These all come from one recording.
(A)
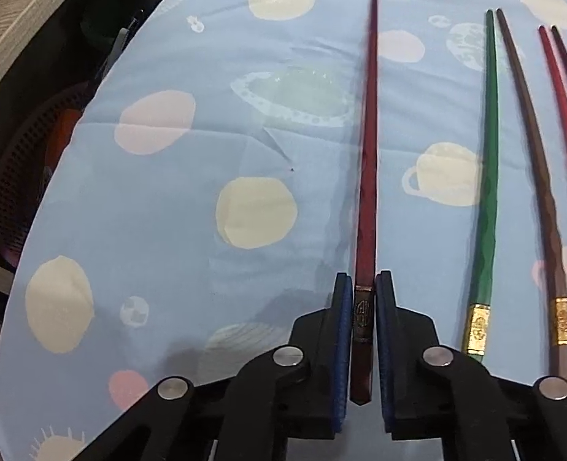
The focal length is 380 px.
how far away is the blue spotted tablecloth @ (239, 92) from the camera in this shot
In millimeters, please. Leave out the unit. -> 193
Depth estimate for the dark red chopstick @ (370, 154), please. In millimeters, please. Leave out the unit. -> 166
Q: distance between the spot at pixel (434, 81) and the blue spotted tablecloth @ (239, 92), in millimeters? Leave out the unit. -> 106
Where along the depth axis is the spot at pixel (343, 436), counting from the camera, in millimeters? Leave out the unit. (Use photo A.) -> 125
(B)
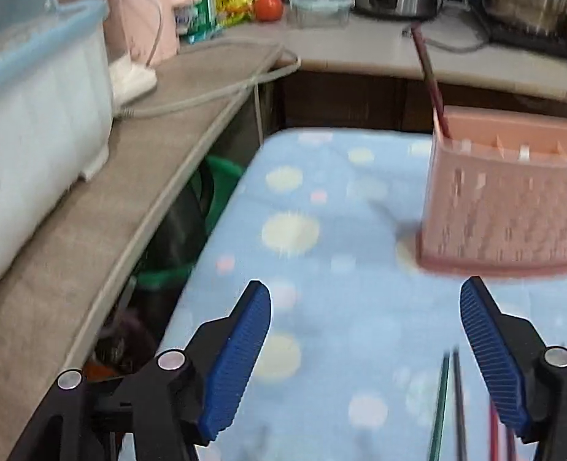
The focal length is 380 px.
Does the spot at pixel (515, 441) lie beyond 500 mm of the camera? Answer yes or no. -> no
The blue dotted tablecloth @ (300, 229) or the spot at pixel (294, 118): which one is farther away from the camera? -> spot at pixel (294, 118)
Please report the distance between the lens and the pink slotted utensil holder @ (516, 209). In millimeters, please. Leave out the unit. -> 269
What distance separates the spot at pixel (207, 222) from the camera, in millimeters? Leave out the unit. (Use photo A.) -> 166
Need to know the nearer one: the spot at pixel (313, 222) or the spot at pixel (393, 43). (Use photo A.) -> spot at pixel (313, 222)
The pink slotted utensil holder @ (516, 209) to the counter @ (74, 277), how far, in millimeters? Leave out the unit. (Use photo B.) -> 387
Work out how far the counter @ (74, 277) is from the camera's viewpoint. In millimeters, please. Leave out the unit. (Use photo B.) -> 302
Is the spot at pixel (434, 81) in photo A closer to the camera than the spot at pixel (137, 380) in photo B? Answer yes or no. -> no
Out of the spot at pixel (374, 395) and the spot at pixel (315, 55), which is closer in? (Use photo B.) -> spot at pixel (374, 395)
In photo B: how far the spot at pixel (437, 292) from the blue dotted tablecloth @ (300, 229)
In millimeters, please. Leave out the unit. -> 160
